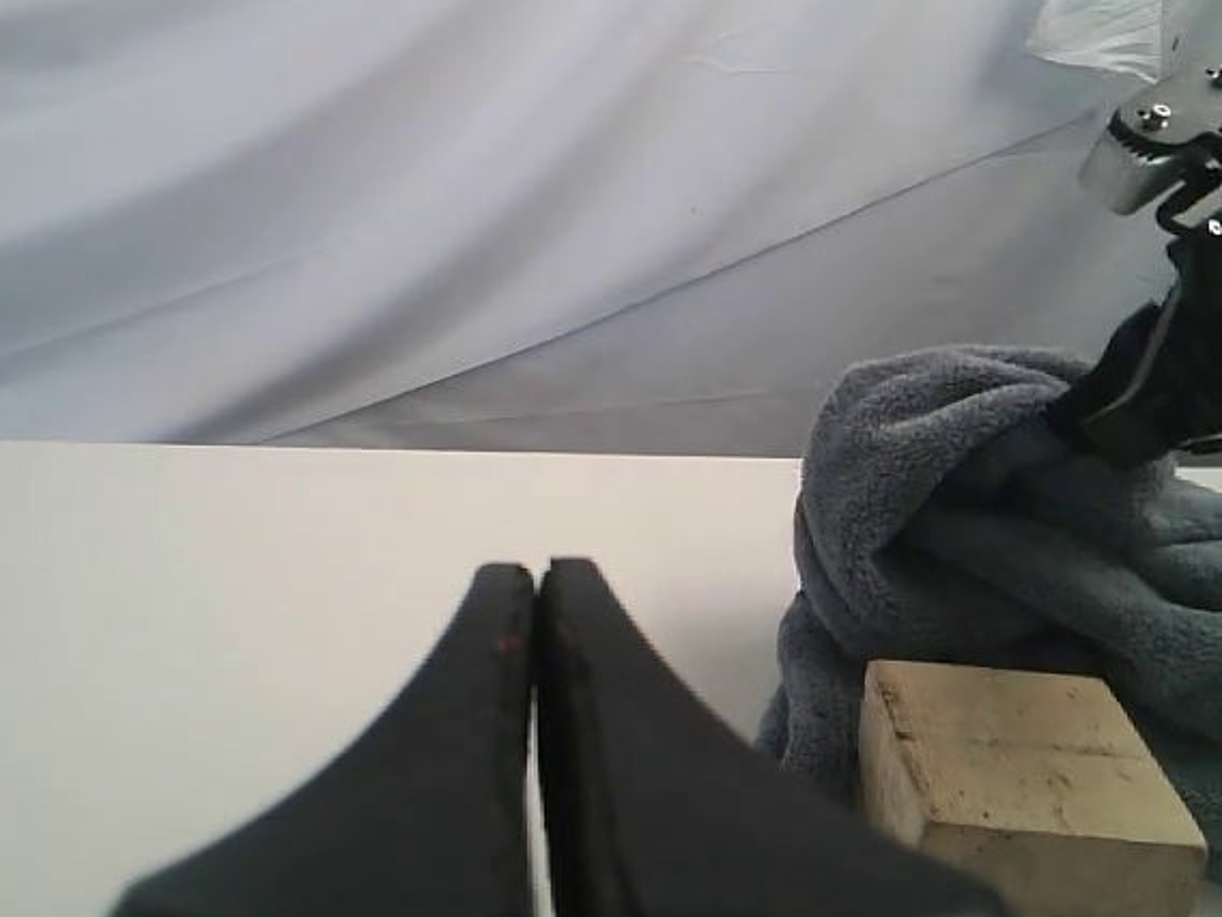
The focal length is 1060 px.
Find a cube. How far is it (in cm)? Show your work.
Location: (1020, 791)
Edge pixels: (864, 800), (1198, 829)
Apparent span = √((1198 − 864)² + (829 − 800)²) = 335 px
Real span ≈ 6.6 cm
Distance = focal length × real span ÷ apparent span = 1060 × 6.6 ÷ 335 = 20.9 cm
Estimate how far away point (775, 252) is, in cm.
75.8
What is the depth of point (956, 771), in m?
0.207
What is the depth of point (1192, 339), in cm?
21.7
